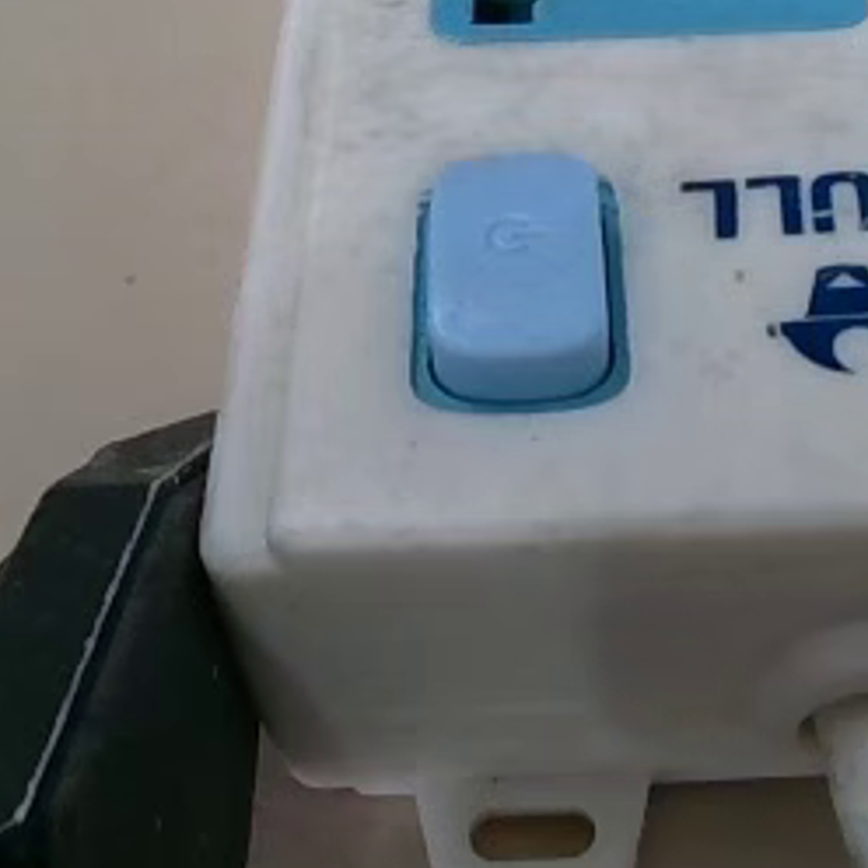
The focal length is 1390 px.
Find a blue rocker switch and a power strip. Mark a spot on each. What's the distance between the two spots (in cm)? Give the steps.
Blue rocker switch: pixel (519, 327), depth ~ 7.8 cm
Power strip: pixel (698, 397), depth ~ 7.8 cm
Difference across the image ~ 1.1 cm
Depth difference = 7.8 - 7.8 = 0.0 cm
Straight-line distance = sqrt(difference across the image**2 + depth difference**2) = sqrt(1.1**2 + 0.0**2) = 1.1 cm
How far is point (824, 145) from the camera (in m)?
0.090
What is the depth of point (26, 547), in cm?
7.1
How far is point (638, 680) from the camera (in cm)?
8.1
